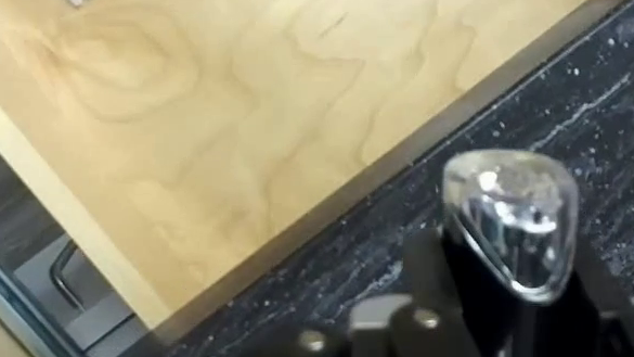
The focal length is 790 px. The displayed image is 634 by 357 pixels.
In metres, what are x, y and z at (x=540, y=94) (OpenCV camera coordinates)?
(0.086, -0.032, 0.304)

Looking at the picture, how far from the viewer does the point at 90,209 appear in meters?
0.357

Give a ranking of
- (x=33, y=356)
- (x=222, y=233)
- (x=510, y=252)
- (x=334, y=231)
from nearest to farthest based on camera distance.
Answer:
(x=510, y=252)
(x=334, y=231)
(x=33, y=356)
(x=222, y=233)

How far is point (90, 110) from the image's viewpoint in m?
0.430

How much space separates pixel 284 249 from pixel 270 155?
0.137 meters

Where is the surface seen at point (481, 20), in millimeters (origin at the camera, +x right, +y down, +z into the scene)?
(93, -89, 448)

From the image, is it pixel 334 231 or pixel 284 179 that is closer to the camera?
pixel 334 231

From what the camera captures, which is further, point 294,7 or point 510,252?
point 294,7

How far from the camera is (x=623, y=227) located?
1.037 feet

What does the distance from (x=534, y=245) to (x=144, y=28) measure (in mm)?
325

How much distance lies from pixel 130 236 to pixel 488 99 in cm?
18.3

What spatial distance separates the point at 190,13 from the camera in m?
0.430

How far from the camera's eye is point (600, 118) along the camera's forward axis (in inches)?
12.05

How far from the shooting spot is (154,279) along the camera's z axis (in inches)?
14.38

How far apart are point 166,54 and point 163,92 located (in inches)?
0.80

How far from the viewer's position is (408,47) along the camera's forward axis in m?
0.447

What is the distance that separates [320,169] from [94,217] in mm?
143

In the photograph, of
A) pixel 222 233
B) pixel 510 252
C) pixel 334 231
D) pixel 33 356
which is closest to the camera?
pixel 510 252

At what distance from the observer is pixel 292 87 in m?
0.444

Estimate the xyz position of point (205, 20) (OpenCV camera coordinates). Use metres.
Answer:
(-0.060, -0.085, 0.432)

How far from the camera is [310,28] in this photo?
0.439 m

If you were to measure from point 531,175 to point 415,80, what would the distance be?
0.302 m

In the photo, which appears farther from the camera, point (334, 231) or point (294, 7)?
point (294, 7)
